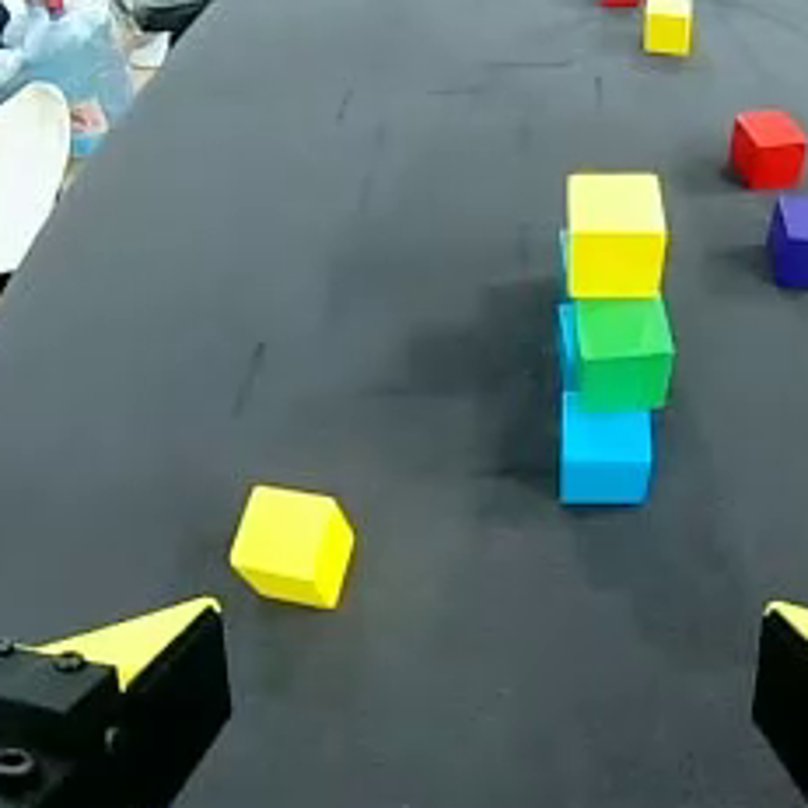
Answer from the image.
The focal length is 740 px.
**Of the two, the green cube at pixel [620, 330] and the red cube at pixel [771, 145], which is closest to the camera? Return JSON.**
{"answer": "green cube"}

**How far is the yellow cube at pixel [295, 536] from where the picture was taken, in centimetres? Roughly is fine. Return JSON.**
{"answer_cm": 23}

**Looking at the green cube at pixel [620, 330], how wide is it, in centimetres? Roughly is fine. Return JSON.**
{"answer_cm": 3}

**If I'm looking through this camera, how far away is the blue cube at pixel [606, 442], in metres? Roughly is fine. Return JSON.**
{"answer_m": 0.25}

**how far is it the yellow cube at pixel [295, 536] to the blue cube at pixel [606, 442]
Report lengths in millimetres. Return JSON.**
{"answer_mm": 109}

